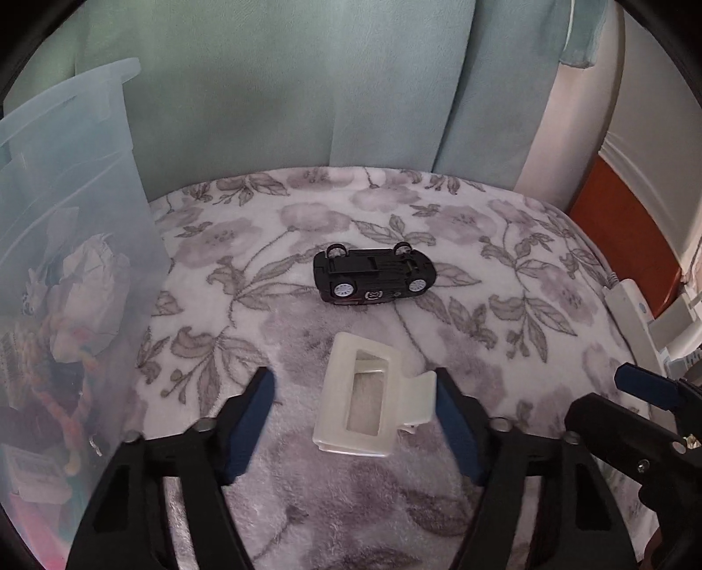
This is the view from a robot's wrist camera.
> Suppose the image is a map with north at the bottom. Is the white plastic clip at (408, 402) north of the black toy car at (347, 276)?
yes
> Suppose the photo is turned upside down. Does the black toy car at (347, 276) end up nearer the top than the white plastic clip at (408, 402)?
no
